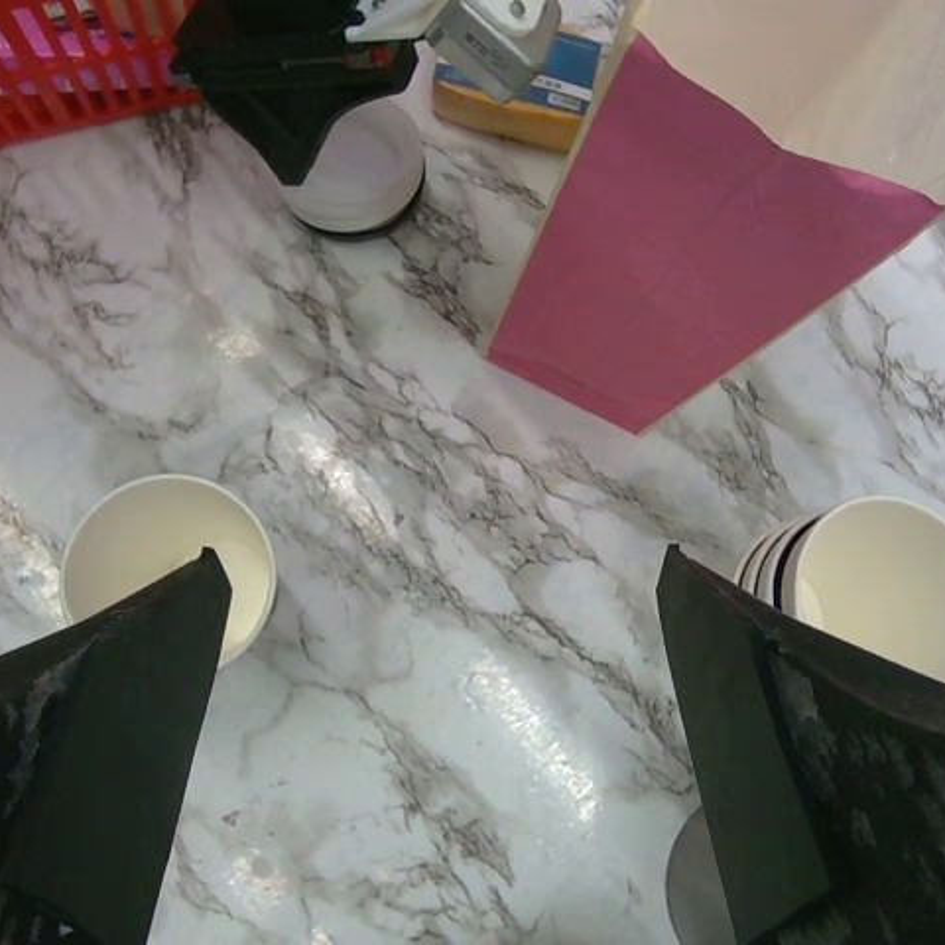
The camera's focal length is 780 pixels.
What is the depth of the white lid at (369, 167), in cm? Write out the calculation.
Actual size ≈ 8.7 cm
Opposite edges: (322, 227), (409, 118)
Apparent size = √((409 - 322)² + (227 - 118)²) = 139 px
Distance from the camera = focal length · actual size / apparent size = 780 · 8.7 / 139 = 48.8 cm
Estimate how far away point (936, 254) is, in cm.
53.2
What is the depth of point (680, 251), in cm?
28.8
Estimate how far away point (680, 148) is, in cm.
24.0
